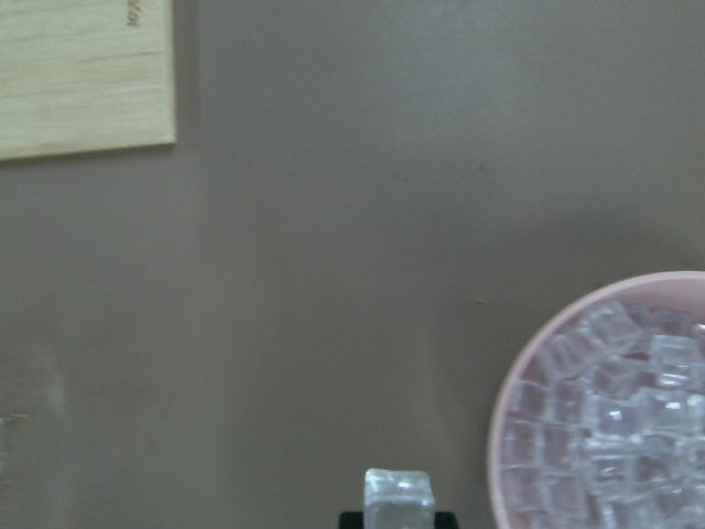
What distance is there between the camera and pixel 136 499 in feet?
1.218

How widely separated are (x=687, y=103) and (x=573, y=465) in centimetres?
26.0

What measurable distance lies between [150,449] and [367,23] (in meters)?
0.355

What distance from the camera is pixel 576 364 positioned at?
289 millimetres

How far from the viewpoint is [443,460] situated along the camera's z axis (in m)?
0.347

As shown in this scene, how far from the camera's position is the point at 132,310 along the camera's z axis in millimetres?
384

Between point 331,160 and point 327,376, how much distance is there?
6.20 inches

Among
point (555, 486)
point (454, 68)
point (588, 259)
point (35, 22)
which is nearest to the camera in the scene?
point (555, 486)

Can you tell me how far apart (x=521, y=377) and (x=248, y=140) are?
255mm

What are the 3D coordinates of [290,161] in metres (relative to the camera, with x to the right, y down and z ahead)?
(-0.047, -0.076, 0.381)

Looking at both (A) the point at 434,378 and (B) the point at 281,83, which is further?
(B) the point at 281,83

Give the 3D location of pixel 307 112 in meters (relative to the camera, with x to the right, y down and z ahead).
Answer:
(-0.034, -0.113, 0.383)

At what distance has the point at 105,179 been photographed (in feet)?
1.301

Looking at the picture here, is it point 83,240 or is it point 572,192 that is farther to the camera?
point 83,240

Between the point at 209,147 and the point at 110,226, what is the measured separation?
0.322 feet

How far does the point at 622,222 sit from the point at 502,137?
10.1cm

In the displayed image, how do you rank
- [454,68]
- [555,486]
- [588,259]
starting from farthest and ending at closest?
[454,68], [588,259], [555,486]

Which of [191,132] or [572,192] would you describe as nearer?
[572,192]

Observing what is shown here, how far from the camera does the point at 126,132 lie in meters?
0.383

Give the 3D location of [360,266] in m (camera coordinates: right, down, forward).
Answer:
(0.005, 0.002, 0.368)

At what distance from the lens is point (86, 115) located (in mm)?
387

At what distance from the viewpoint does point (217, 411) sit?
1.215ft

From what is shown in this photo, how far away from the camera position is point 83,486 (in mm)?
376
